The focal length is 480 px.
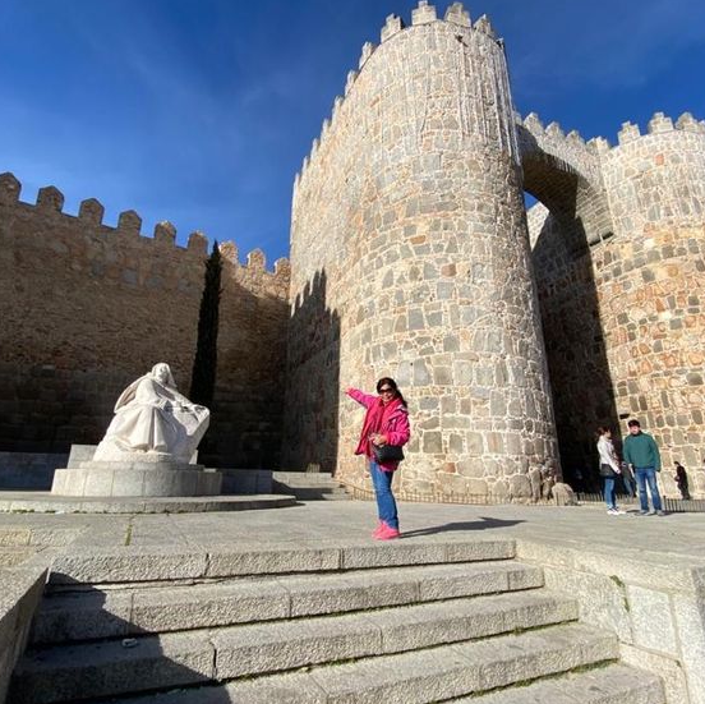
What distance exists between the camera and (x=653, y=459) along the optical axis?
23.7 ft

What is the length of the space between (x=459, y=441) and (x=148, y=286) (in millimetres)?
12474

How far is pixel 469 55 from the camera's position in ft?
36.7

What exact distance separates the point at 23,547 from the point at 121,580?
3.04 ft

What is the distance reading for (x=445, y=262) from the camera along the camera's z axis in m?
9.79

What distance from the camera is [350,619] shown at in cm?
268

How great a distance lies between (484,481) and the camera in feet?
27.8

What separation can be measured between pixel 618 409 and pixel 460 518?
10.2 m

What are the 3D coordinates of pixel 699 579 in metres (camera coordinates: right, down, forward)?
(1.88, 1.23, 2.66)

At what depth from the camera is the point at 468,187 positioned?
10282 mm

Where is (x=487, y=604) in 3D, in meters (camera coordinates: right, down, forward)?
(0.83, 1.56, 3.00)

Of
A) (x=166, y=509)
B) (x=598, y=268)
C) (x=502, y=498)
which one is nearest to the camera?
(x=166, y=509)

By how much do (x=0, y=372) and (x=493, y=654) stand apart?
50.0 feet

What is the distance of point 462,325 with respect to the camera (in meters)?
9.33

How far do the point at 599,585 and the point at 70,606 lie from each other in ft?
9.76

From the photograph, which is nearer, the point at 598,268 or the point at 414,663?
the point at 414,663

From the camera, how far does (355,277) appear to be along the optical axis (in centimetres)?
1152

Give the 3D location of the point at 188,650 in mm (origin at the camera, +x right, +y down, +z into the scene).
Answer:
(-744, 1350, 2175)

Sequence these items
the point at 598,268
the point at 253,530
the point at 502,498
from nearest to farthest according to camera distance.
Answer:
the point at 253,530
the point at 502,498
the point at 598,268

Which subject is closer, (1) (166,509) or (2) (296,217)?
(1) (166,509)

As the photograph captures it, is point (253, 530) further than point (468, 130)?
No

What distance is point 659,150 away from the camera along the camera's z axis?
47.0 ft

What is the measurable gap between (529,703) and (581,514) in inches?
202
